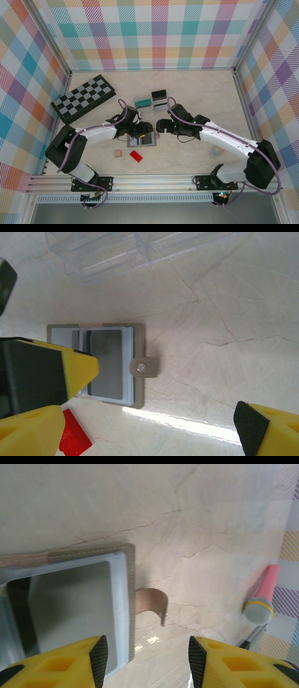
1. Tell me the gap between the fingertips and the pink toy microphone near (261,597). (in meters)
Close to 0.365 metres.
